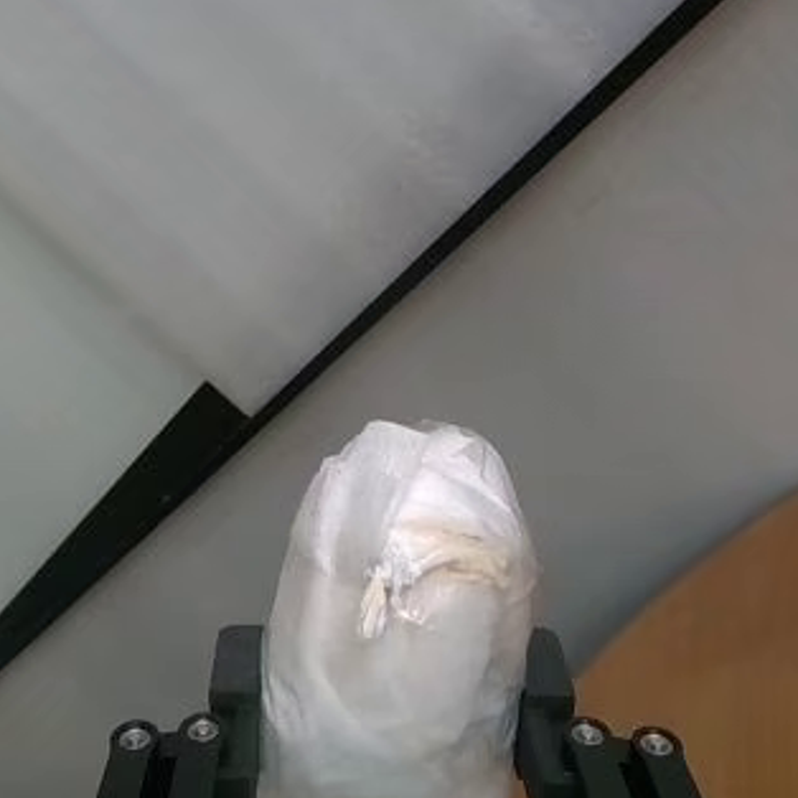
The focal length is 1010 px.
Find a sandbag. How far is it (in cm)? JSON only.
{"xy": [397, 626], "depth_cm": 13.6}
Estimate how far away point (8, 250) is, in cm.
81.3
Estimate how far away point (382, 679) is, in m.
0.138
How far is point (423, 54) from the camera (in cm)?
50.7
